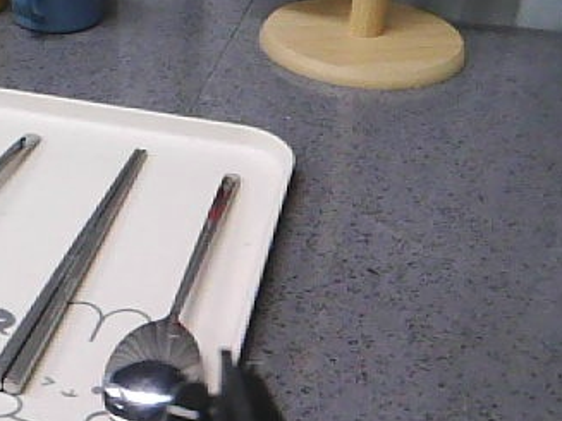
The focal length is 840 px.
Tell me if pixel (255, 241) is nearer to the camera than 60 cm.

Yes

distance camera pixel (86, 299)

About 36.4 cm

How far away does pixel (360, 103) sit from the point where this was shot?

About 55.1 cm

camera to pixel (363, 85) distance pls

About 56.9 cm

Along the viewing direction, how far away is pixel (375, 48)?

About 59.6 cm

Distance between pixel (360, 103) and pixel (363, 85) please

About 2.4 cm

